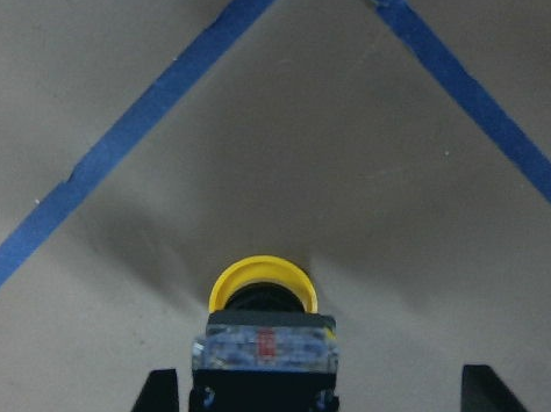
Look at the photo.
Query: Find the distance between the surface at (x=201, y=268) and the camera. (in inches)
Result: ~7.7 in
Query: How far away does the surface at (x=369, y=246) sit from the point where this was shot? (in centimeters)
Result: ~19.7 cm
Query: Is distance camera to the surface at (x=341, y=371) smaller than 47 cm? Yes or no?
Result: yes
